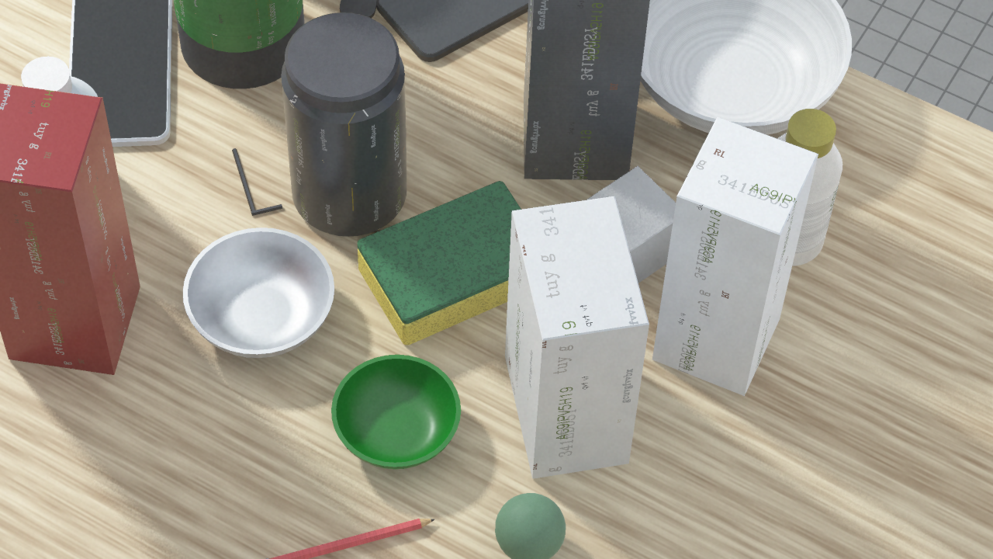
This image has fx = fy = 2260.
Let me know the depth of the jar at pixel (x=345, y=123).
1.40 meters
Tell me which of the box at pixel (x=574, y=335) and the hex key at pixel (x=247, y=189) sits nearer to the lens.
The box
Guess how far pixel (x=739, y=1) is from the lens.
1.60 meters
please estimate depth for pixel (x=441, y=420)
1.42 meters
distance from camera to pixel (x=730, y=5)?
1.60 meters
